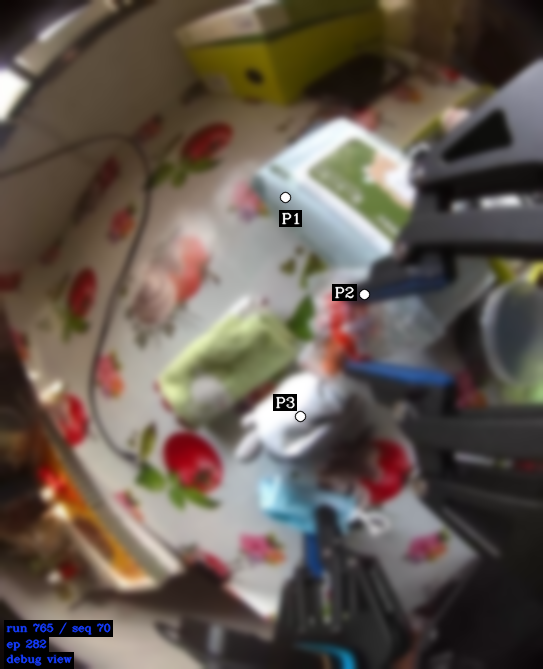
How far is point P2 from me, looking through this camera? 4.0 in.
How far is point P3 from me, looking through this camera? 6.0 in.
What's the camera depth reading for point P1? 6.0 in.
